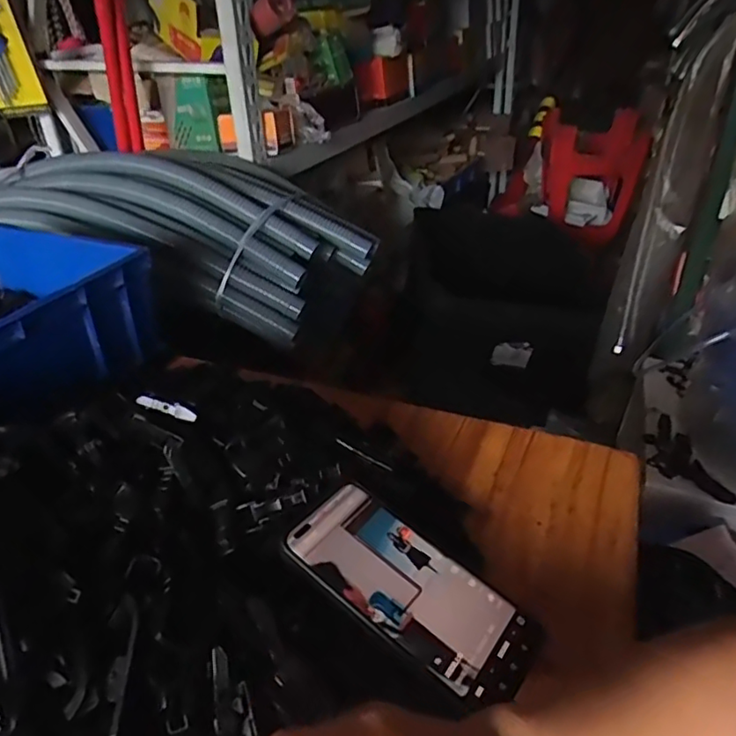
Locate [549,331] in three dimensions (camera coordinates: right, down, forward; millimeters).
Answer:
(383, -77, 1242)

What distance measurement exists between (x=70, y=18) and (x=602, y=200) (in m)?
1.998

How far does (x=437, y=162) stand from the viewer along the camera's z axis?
2018mm

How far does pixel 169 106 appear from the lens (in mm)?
1084

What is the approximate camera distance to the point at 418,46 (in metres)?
1.682

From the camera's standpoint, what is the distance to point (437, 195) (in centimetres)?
180.3

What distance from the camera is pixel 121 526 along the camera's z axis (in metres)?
0.349

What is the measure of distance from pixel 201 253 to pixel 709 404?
0.738 metres

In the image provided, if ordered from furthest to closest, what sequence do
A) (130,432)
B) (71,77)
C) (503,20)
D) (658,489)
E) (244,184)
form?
(503,20) → (71,77) → (244,184) → (658,489) → (130,432)

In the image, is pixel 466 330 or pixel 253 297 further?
pixel 466 330

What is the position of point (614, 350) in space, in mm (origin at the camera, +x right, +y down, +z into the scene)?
(488, -34, 1165)

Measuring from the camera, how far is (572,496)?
48.2 cm

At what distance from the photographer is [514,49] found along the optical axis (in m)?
2.320

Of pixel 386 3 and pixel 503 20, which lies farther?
pixel 503 20

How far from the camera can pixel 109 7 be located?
0.887 m

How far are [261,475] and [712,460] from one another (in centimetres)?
71.0

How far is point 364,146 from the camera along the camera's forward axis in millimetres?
1425

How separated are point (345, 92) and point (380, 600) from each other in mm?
1155

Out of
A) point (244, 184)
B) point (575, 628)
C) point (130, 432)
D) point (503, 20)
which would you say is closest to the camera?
point (575, 628)

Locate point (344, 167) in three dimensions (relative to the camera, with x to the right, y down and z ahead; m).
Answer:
(-0.053, -0.458, 1.347)

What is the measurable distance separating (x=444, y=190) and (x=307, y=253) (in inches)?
43.77

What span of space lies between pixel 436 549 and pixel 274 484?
118mm
